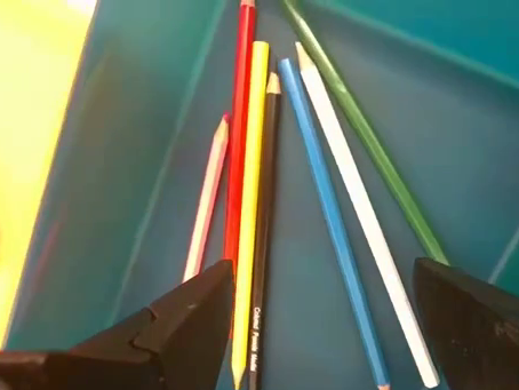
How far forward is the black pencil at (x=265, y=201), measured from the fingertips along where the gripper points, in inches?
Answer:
2.8 inches along the approach axis.
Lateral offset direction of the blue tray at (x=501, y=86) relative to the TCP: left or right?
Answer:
Hmm, right.
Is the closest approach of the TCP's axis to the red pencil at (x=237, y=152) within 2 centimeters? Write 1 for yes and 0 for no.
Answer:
0
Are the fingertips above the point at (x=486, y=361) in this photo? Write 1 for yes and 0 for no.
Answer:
1.
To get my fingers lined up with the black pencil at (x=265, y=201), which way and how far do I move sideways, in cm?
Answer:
2.1 centimeters left, roughly.
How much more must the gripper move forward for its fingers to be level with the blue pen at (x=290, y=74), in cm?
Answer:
I'd say 8.3 centimeters.
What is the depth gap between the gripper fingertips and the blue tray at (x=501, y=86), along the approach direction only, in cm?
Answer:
Still 6.9 centimeters.
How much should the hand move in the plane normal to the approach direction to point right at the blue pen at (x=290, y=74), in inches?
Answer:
Go 0.4 inches left and 2.1 inches up.
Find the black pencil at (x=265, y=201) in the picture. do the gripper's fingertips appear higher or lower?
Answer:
In the picture, the gripper's fingertips appear lower than the black pencil at (x=265, y=201).
